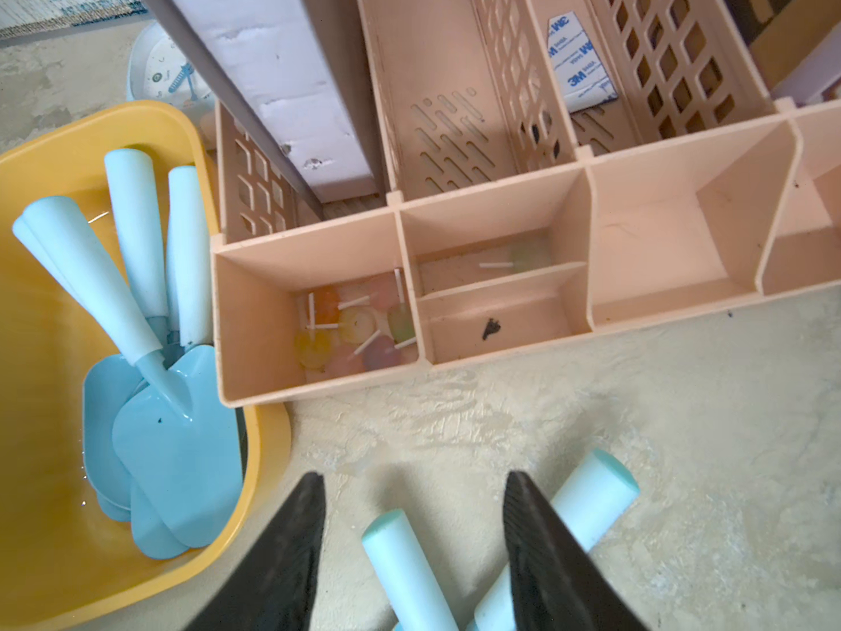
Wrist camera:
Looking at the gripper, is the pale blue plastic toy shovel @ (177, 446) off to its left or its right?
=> Left
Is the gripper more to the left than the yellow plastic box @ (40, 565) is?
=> No
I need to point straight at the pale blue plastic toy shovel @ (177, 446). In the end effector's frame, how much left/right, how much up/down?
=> Left: 13.3 centimetres, down: 8.4 centimetres
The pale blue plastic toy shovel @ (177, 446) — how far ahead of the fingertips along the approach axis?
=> 9.1 centimetres
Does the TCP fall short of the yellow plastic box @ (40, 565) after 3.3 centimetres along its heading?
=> Yes
